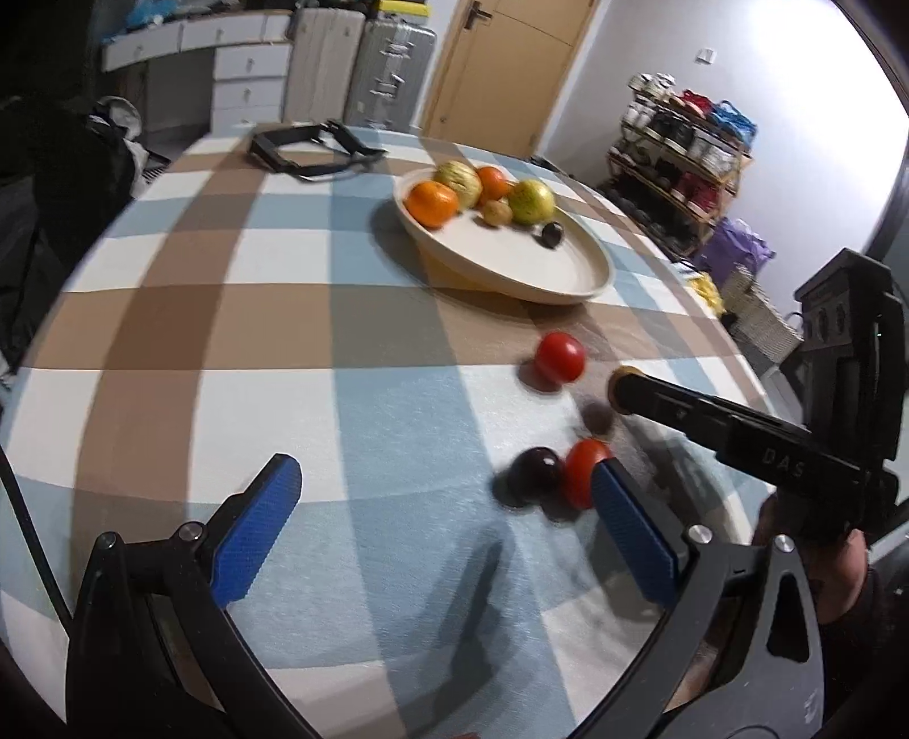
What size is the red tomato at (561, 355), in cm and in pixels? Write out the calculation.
Real span ≈ 2.8 cm
Endpoints: (551, 380), (571, 335)
Span in pixels = sqrt((571 - 551)^2 + (380 - 335)^2) = 49 px
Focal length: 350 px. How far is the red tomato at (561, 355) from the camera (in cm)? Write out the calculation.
Distance = focal length * real span / span in pixels = 350 * 2.8 / 49 = 20.0 cm
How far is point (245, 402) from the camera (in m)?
0.139
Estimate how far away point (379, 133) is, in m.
0.456
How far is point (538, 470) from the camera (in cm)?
13.7
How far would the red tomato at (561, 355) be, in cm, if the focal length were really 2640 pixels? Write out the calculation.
Distance = focal length * real span / span in pixels = 2640 * 2.8 / 49 = 150.9 cm
